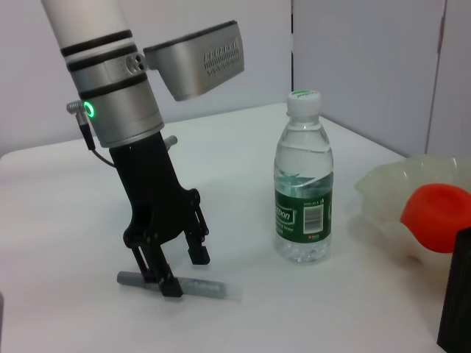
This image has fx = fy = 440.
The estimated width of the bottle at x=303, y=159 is 57 mm.
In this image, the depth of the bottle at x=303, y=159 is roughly 426 mm.
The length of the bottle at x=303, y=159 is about 179 mm.
